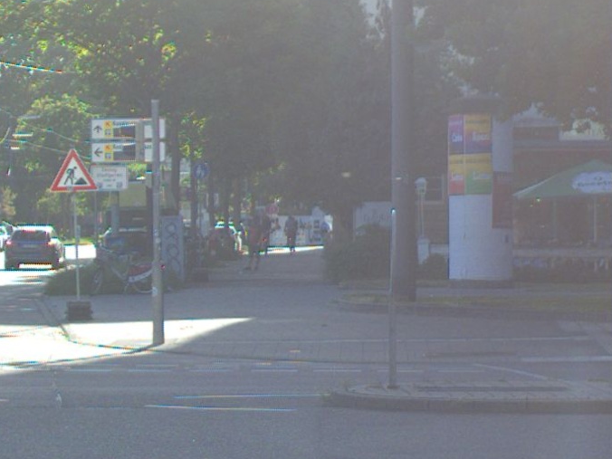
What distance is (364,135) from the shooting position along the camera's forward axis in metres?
72.7

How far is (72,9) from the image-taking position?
78958 mm

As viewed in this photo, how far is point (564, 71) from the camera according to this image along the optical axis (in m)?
45.6

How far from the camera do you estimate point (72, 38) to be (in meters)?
79.5

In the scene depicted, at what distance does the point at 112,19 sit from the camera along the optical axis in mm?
76032

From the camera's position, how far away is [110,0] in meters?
76.7

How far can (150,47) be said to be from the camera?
76774 millimetres
